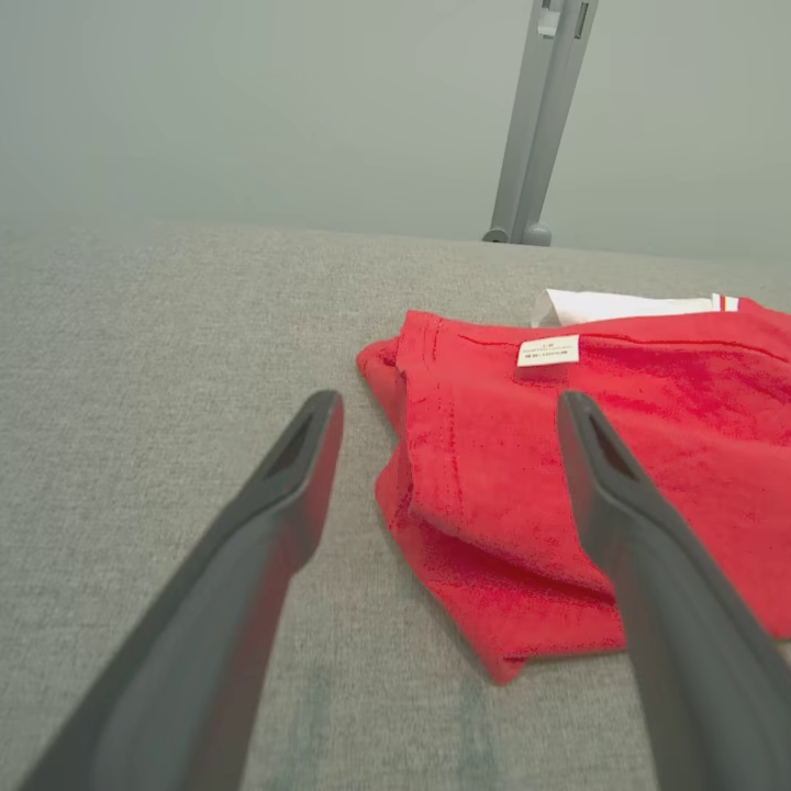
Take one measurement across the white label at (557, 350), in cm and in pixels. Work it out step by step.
Physical span ≈ 2.7 cm
Edge pixels: (519, 354), (578, 348)
Span in pixels = √((578 − 519)² + (354 − 348)²) = 59 px
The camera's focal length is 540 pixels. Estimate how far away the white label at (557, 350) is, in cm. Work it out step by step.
Depth = focal length × physical span / span in pixels = 540 × 2.7 / 59 = 24.7 cm
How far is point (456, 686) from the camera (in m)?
0.166
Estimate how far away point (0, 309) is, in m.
0.264
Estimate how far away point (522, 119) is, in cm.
61.1
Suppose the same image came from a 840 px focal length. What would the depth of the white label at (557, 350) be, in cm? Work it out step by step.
Depth = focal length × physical span / span in pixels = 840 × 2.7 / 59 = 38.4 cm
